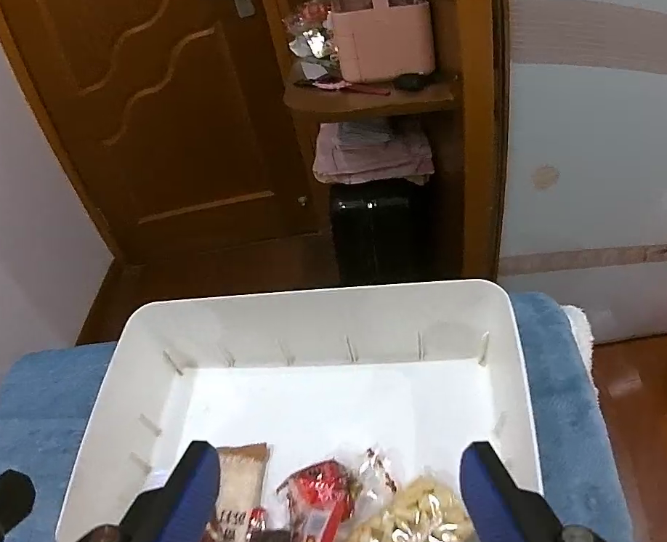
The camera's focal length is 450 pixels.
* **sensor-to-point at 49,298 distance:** 125.0 centimetres
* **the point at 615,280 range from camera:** 91.0 centimetres
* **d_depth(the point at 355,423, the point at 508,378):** 6.0 centimetres
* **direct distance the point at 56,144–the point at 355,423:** 149.7 centimetres
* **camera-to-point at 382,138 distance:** 105.5 centimetres
